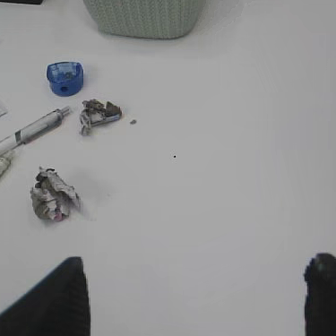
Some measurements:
[request] How far must the jaws travel forward to reach the level of the scraps located at [56, 196]? (in cm)
[reply] 24.0 cm from the fingertips.
[request] The scraps located at [56, 196], left or right of the fingertips, and how much? (in cm)
[reply] From here, 11.5 cm left.
